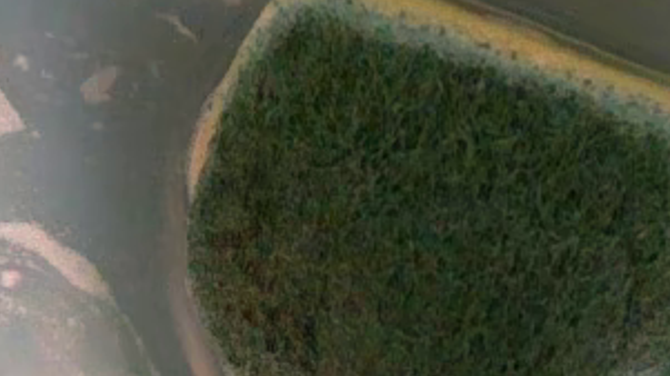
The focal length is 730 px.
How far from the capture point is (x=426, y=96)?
8.6 cm

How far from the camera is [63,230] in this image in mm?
98

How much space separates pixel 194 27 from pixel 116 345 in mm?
43

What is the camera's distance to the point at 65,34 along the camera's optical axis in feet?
0.308

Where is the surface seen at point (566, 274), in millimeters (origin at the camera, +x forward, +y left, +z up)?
(83, -28, -10)

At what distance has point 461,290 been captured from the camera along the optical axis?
0.085 m

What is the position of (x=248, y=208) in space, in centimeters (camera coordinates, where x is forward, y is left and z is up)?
(9.3, 1.0, -0.3)

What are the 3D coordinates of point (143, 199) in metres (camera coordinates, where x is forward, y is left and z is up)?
(0.097, 0.024, -0.002)

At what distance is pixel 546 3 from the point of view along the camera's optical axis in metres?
0.087

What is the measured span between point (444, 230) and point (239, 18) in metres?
0.035

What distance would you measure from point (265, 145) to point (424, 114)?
0.065 feet

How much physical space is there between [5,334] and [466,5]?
0.241 ft

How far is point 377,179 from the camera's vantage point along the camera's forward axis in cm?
8.8

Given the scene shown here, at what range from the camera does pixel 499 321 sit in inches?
3.32

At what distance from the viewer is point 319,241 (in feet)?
0.297

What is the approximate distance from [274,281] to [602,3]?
0.053 metres

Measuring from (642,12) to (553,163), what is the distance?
22mm

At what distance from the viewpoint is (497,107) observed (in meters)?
0.084
